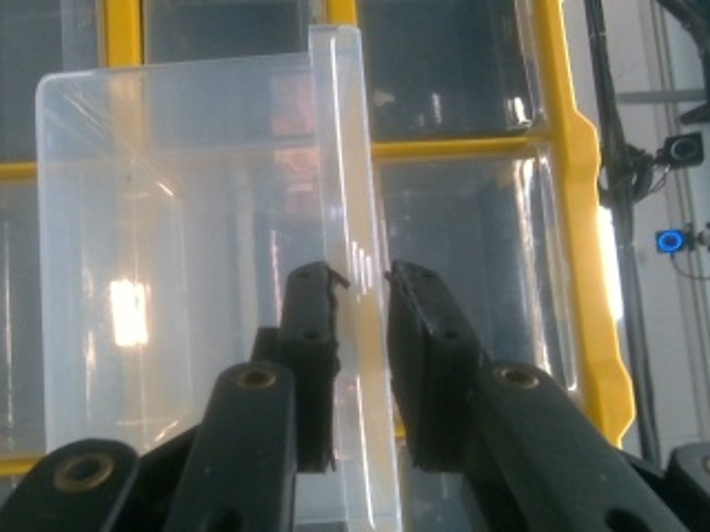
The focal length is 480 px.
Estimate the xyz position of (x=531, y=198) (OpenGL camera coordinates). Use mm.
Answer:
(77, 30, -218)

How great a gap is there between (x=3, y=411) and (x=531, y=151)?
0.813 ft

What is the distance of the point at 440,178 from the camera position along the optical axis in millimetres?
218

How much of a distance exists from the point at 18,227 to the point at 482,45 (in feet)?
0.73

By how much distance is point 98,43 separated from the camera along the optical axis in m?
0.20

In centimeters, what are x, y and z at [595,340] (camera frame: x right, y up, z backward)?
(10.0, -3.1, -20.9)

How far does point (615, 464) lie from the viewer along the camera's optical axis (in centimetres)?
5.5

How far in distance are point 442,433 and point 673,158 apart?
6.277 feet

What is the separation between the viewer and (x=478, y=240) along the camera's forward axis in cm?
21.8

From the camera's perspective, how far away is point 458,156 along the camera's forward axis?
219 millimetres

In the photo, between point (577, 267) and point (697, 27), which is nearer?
point (577, 267)

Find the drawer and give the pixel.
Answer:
[180,242]

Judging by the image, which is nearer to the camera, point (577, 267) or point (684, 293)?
point (577, 267)

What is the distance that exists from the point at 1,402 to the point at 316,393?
0.18 m

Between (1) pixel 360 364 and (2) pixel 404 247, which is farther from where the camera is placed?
(2) pixel 404 247

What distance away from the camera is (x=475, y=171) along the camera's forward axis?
8.67 inches

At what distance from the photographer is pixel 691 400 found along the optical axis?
1.72m

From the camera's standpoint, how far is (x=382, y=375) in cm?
8.8
